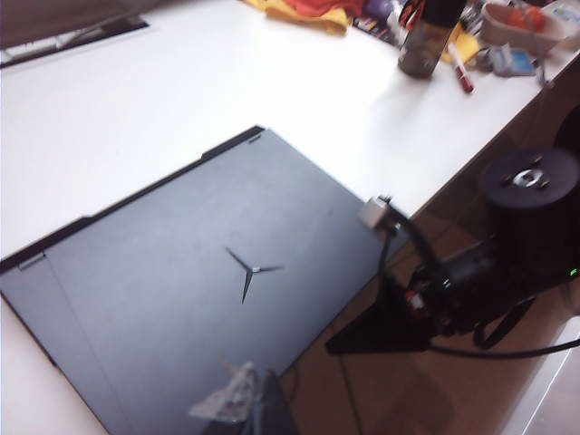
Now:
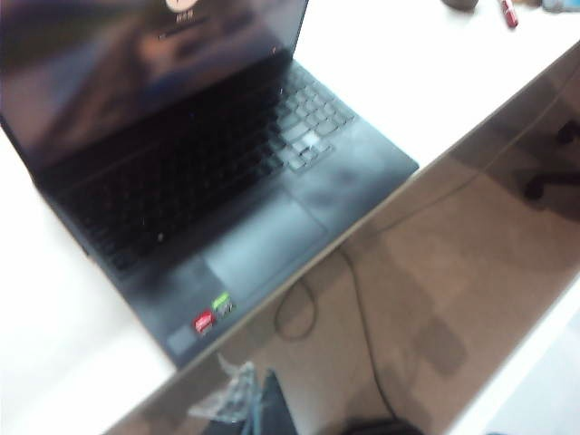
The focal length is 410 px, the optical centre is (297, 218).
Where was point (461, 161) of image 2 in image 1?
[435, 215]
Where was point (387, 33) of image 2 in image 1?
[351, 102]
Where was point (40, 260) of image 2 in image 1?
out of view
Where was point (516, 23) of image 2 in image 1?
[471, 88]
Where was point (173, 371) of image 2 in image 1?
out of view
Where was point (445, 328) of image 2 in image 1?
[431, 385]
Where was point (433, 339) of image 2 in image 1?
[420, 398]
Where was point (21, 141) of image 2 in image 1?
out of view
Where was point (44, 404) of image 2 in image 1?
out of view
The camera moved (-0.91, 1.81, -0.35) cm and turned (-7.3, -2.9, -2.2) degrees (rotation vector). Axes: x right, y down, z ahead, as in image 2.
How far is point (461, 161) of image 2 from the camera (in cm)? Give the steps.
In image 1: (435, 215)
Lens distortion: small
Without the rotation = (435, 215) rotated by (7.3, 2.9, 2.2) degrees = (461, 168)
Disparity in y = 168 - 161 = 7 px, too small to triangulate
Depth ≈ 159.6 cm
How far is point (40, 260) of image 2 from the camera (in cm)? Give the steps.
In image 1: out of view, so can't triangulate
Depth ≈ 39.3 cm
